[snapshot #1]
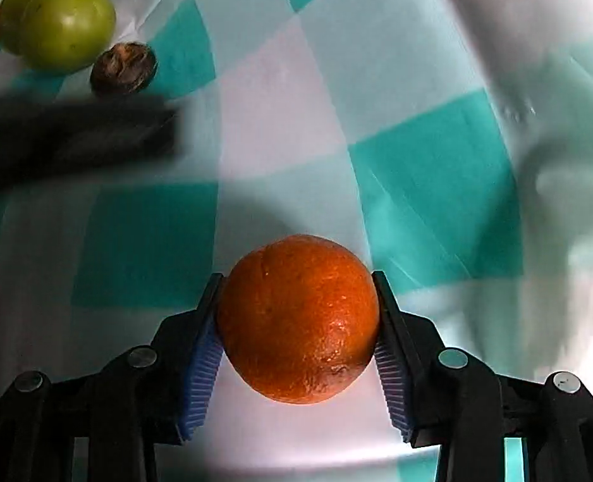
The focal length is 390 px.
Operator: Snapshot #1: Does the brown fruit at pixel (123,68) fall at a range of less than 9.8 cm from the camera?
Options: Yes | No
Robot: No
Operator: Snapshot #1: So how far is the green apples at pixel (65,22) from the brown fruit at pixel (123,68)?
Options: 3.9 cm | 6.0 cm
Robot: 6.0 cm
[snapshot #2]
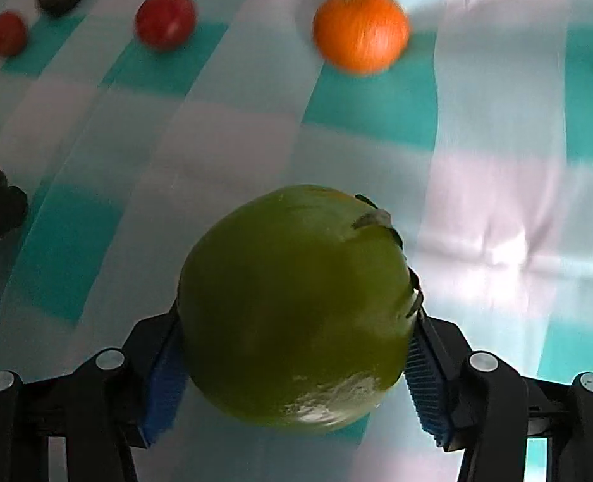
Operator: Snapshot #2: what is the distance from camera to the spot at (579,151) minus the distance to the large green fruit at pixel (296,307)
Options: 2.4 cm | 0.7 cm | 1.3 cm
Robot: 2.4 cm
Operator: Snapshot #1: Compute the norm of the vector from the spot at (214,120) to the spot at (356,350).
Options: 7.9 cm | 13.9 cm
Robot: 13.9 cm
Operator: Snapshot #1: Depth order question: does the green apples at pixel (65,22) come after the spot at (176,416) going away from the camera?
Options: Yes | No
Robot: Yes
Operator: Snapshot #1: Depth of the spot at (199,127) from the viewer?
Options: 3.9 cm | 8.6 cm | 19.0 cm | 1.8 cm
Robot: 19.0 cm
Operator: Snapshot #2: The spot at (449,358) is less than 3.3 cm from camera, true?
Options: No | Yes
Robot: No
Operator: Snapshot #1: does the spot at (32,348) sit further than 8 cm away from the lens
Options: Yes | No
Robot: Yes
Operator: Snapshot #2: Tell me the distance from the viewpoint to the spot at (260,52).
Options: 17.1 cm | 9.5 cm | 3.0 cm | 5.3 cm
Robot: 17.1 cm
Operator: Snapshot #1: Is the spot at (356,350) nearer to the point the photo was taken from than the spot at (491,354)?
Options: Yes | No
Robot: Yes
